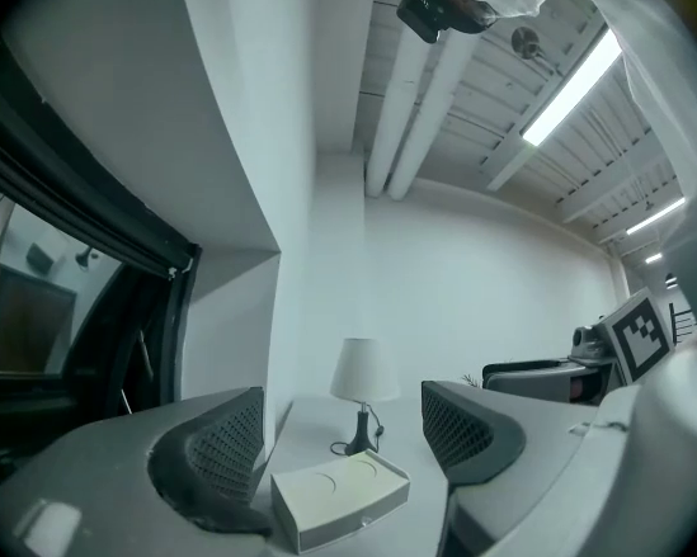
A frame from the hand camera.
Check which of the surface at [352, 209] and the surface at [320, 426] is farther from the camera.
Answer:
The surface at [352, 209]
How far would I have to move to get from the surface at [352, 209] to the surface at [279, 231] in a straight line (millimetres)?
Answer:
943 millimetres
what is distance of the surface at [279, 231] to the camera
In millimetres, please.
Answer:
513 millimetres
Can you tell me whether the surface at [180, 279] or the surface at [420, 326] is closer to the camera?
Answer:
The surface at [180, 279]
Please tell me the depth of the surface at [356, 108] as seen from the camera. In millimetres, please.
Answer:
1104 millimetres
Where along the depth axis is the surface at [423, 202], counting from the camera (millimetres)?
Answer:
1687 millimetres
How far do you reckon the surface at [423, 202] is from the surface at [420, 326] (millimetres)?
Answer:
1142 millimetres
